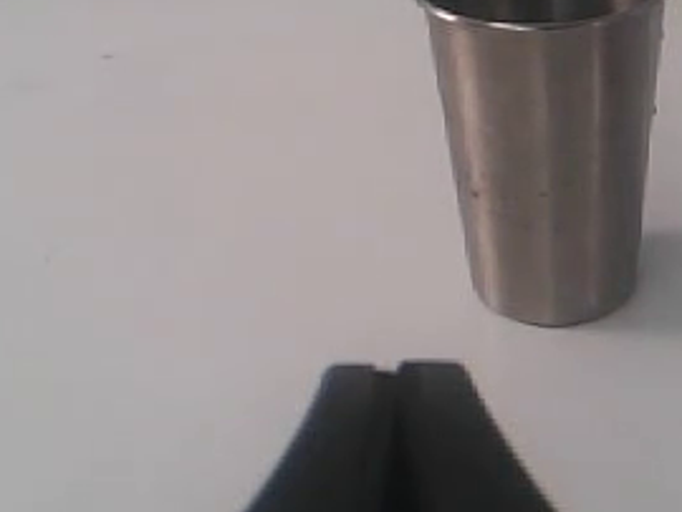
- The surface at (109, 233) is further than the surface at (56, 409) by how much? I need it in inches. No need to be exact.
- ~3 inches.
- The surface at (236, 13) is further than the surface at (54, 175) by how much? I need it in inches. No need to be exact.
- ~5 inches.
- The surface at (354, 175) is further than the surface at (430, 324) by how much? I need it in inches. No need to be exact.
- ~4 inches.
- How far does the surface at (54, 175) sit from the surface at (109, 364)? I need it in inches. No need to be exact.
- ~6 inches.
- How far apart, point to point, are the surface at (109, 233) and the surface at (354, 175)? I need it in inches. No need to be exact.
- ~4 inches.
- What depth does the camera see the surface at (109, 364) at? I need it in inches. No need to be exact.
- ~17 inches.
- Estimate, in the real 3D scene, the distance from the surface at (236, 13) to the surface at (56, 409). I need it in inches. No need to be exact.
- ~13 inches.
